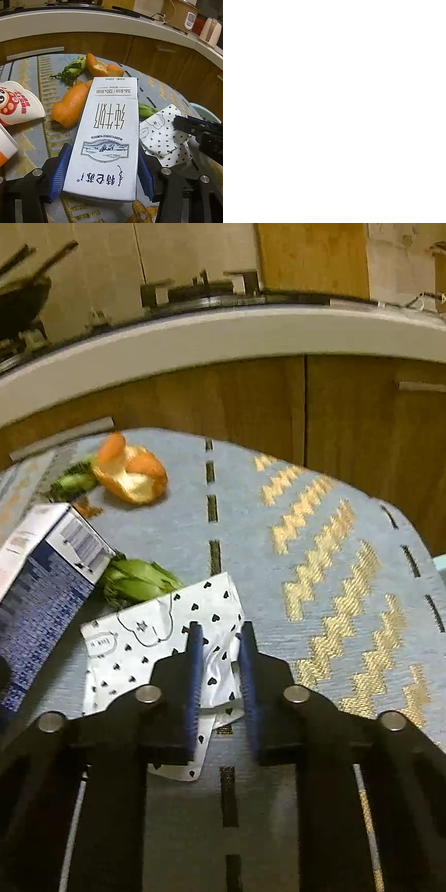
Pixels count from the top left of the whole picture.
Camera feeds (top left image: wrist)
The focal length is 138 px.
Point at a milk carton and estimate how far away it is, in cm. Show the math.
Pixel: (106, 135)
Edge pixels: (76, 136), (138, 140)
Size in pixels = sqrt((138 - 76)^2 + (140 - 136)^2) = 62 px
Actual size ≈ 5.3 cm
Distance from the camera = focal length * actual size / size in pixels = 138 * 5.3 / 62 = 11.8 cm
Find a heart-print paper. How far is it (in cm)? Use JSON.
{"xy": [162, 135], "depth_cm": 16.5}
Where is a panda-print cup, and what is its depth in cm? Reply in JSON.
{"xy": [13, 101], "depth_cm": 12.5}
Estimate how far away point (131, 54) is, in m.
0.438
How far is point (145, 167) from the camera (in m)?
0.085
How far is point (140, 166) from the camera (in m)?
0.094
